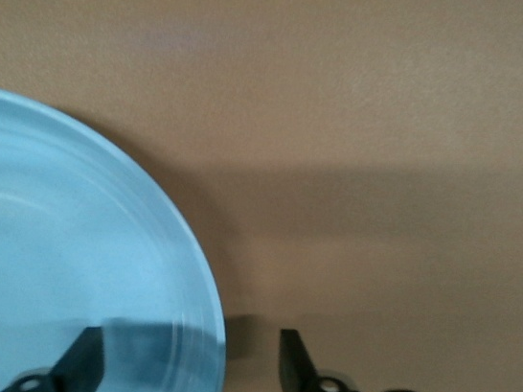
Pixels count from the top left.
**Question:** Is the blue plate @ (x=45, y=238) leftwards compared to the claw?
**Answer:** Yep.

